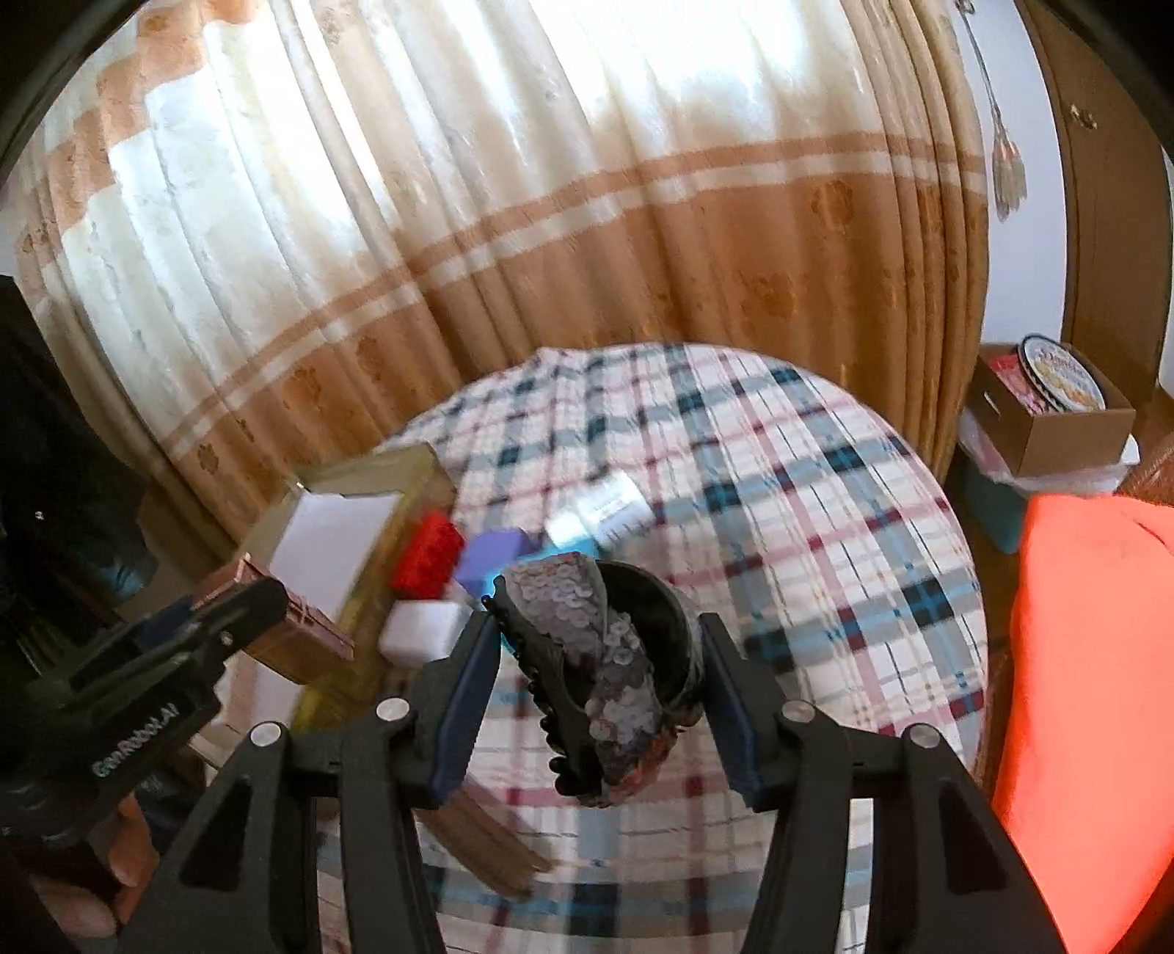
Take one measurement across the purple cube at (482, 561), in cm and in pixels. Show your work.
True size ≈ 5.1 cm
Edges: (458, 582), (521, 530)
Size in pixels = √((521 - 458)² + (582 - 530)²) = 82 px
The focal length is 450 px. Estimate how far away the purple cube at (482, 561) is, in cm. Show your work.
Distance from the camera = focal length · true size / size in pixels = 450 · 5.1 / 82 = 28.0 cm
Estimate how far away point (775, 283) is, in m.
0.604
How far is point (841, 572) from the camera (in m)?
0.194
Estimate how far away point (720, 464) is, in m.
0.285
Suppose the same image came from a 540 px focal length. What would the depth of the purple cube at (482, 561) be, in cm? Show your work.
Distance from the camera = focal length · true size / size in pixels = 540 · 5.1 / 82 = 33.6 cm
